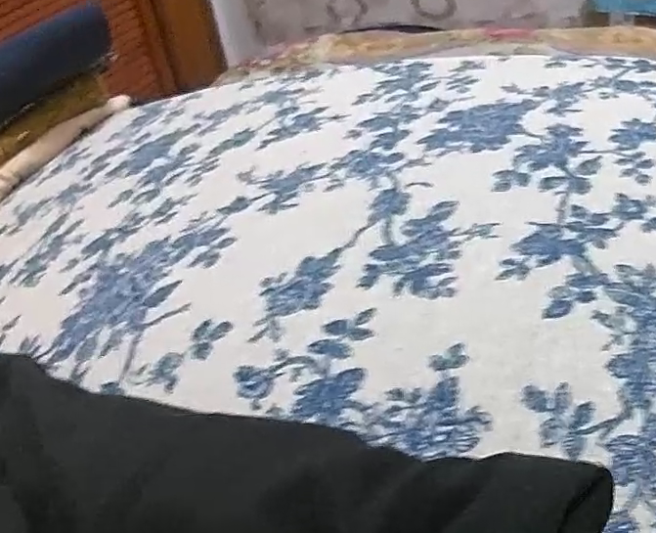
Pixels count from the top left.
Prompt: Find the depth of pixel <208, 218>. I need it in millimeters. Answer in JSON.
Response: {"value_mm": 295}

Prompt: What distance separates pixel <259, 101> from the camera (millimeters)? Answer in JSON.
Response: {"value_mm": 426}

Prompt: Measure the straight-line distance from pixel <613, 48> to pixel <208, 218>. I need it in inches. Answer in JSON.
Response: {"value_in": 46.6}

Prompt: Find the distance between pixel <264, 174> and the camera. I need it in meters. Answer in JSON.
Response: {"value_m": 0.317}

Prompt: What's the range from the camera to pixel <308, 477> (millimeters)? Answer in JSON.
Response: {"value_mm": 124}

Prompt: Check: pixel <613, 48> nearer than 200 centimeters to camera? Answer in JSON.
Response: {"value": true}

